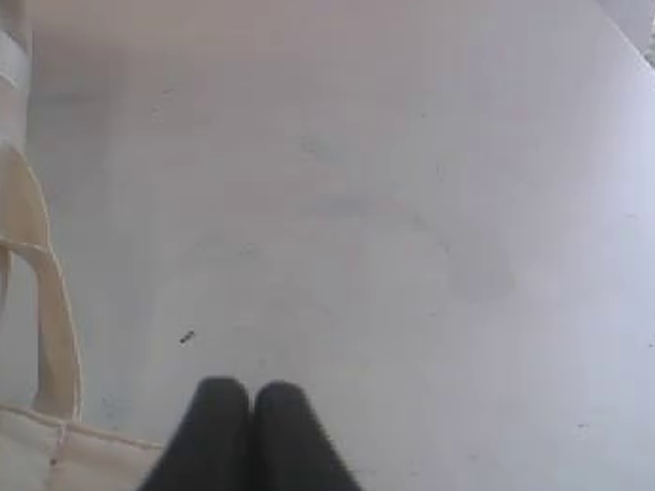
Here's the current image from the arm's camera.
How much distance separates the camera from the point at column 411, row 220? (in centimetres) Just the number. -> 40.7
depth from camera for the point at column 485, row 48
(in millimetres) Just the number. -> 542
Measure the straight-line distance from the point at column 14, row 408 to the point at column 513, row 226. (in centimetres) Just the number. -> 22.2
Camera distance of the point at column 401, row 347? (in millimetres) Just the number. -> 346
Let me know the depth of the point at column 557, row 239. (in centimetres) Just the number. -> 40.3
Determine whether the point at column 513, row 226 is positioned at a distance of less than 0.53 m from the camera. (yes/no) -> Yes
